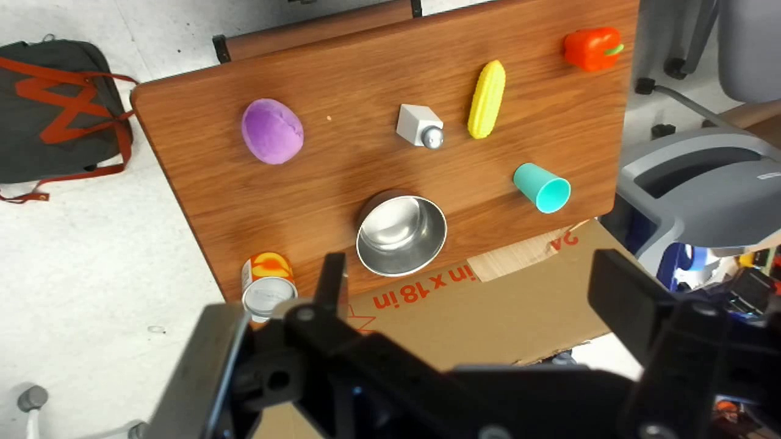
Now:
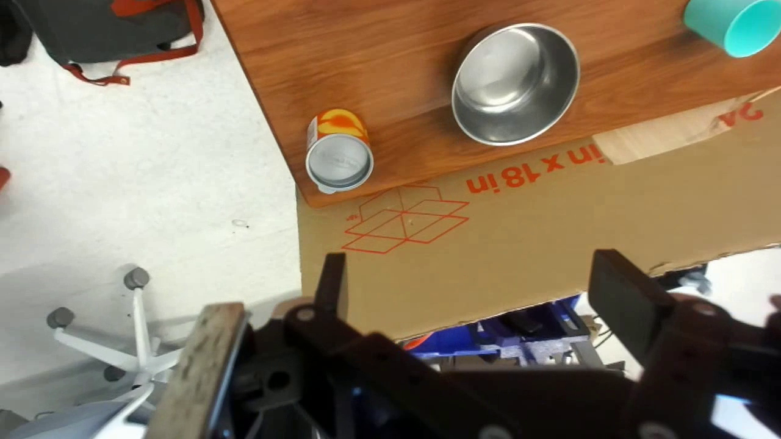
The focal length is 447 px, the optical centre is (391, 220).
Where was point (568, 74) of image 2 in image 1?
[439, 224]
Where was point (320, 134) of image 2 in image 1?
[254, 276]
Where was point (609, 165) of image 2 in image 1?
[478, 282]
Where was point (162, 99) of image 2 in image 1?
[82, 213]
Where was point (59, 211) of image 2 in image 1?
out of view
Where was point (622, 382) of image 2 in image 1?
on the gripper
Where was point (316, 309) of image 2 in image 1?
on the gripper
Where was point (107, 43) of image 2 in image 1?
[31, 166]
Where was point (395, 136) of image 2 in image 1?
[314, 268]
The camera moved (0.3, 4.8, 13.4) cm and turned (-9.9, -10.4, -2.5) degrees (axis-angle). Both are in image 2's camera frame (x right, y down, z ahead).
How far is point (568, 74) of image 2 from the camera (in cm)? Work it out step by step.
In image 1: (439, 224)
Lens distortion: small
With the camera's turn undone = (439, 224) rotated by (9.9, 10.4, 2.5) degrees = (527, 149)
Shift in y = 149 − 74 = 75 px
Pixels from centre = 149 − 220 = -71 px
Depth = (focal length × move down − pixels from centre × move ahead) ÷ shift = (447 × 4.8 − (-71) × 13.4) ÷ 75 = (2145.6 − (-951.4)) ÷ 75 = 3097 ÷ 75 = 41.3 cm
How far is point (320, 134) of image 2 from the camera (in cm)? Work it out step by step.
In image 1: (254, 276)
Lens distortion: small
With the camera's turn undone = (254, 276) rotated by (9.9, 10.4, 2.5) degrees = (339, 194)
Shift in y = 194 − 134 = 60 px
Pixels from centre = 194 − 220 = -26 px
Depth = (focal length × move down − pixels from centre × move ahead) ÷ shift = (447 × 4.8 − (-26) × 13.4) ÷ 60 = (2145.6 − (-348.4)) ÷ 60 = 2494 ÷ 60 = 41.6 cm
